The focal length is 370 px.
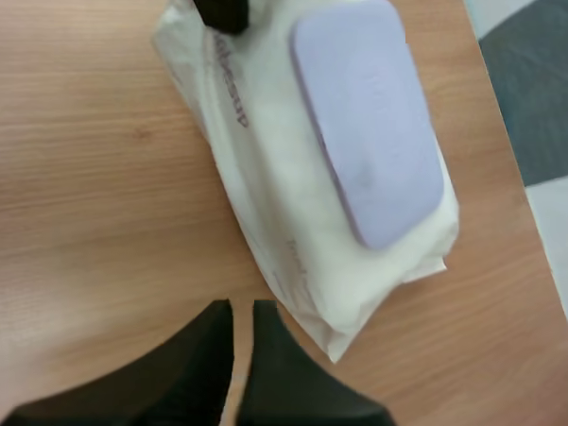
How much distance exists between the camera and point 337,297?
177 millimetres

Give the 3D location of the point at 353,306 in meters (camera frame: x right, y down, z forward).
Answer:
(0.034, 0.046, 0.179)

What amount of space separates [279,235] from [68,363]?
0.417 feet

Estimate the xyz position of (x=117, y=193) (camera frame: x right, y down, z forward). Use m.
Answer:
(-0.096, -0.012, 0.212)

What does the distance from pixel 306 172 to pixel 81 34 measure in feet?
0.559

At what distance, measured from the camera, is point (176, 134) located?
0.756ft

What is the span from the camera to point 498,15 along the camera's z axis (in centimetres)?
33.7

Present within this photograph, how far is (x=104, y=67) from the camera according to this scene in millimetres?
223

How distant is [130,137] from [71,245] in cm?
7.1

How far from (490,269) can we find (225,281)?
22.6cm

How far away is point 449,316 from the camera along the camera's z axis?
11.03 inches

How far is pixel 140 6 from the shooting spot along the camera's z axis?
0.238 meters

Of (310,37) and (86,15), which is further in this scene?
(86,15)

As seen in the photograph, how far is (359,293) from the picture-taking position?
180 mm

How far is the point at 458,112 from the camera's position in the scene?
327 millimetres

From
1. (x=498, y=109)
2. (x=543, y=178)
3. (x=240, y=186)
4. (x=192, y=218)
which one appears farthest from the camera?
(x=498, y=109)

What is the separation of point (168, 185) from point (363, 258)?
0.405ft

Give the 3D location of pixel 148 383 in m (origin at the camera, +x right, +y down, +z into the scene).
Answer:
(-0.023, 0.029, 0.061)

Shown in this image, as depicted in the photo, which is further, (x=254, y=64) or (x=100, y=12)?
(x=100, y=12)

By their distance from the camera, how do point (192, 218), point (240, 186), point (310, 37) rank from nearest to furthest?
point (310, 37) < point (240, 186) < point (192, 218)

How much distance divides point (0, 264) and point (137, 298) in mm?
69

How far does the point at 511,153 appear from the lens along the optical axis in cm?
34.3

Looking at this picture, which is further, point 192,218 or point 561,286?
point 561,286
